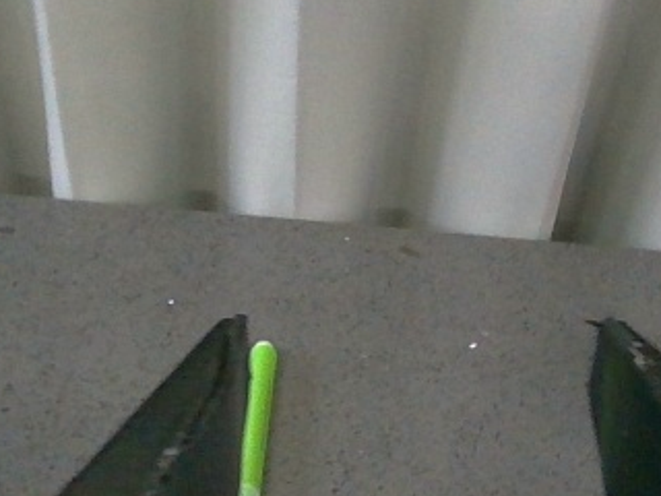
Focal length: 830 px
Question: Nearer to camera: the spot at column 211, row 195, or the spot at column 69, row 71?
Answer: The spot at column 69, row 71 is closest.

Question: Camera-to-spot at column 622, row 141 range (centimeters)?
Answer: 60.5 cm, roughly.

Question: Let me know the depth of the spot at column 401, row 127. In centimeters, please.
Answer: Around 57.7 cm.

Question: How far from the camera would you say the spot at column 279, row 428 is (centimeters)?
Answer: Roughly 45.4 cm.

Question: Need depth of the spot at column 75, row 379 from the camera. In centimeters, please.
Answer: Estimated at 47.1 cm.

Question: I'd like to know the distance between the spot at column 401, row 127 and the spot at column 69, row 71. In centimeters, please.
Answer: Around 22.7 cm, point to point.

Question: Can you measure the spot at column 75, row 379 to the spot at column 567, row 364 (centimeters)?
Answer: approx 29.1 cm

